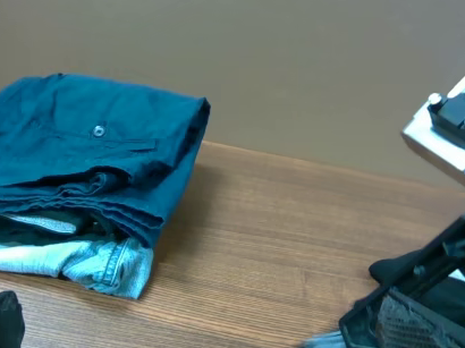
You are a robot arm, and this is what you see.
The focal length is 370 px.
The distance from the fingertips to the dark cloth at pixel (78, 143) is 33 cm.
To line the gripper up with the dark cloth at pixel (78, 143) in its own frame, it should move 13 cm left and 6 cm down.
